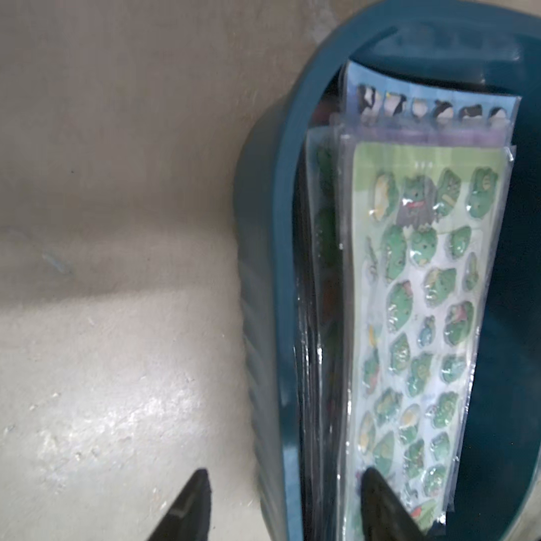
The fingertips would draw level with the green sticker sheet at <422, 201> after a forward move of 6 centimeters.
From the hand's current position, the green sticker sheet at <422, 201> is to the right.
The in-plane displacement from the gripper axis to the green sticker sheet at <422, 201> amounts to 5 centimeters right and 6 centimeters up.
